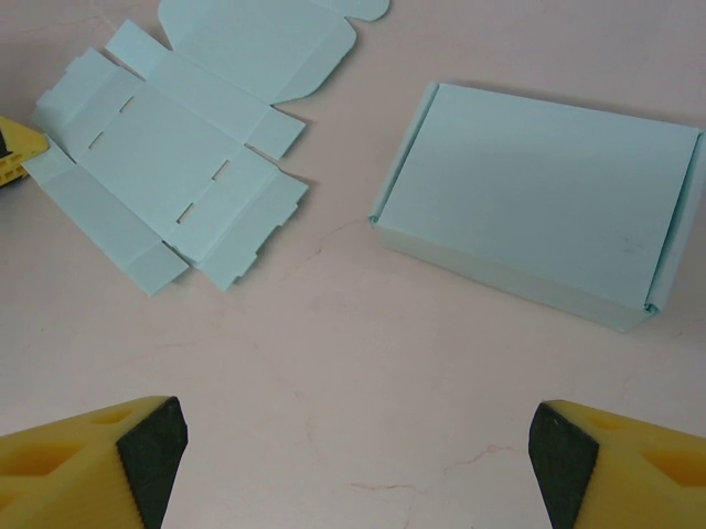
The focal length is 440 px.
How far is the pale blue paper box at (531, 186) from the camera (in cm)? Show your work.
Actual size ≈ 15.4 cm
Endpoints: (402, 144), (686, 238)
Apparent size = √((686 - 402)² + (238 - 144)²) = 299 px
Depth = focal length × actual size / apparent size = 440 × 15.4 / 299 = 22.7 cm
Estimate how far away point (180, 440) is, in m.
0.094
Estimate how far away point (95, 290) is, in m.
0.350
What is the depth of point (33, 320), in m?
0.359
